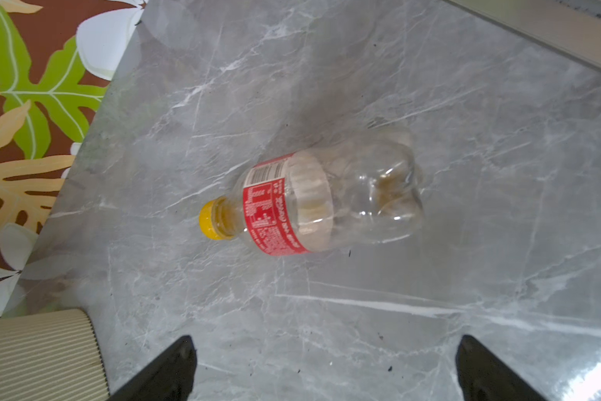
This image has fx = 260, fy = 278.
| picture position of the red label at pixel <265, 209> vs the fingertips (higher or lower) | Higher. |
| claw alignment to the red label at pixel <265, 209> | Left by 3.3 cm; up by 1.8 cm. |
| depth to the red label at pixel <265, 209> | 14.9 cm. |
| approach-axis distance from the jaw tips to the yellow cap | 10.6 cm. |
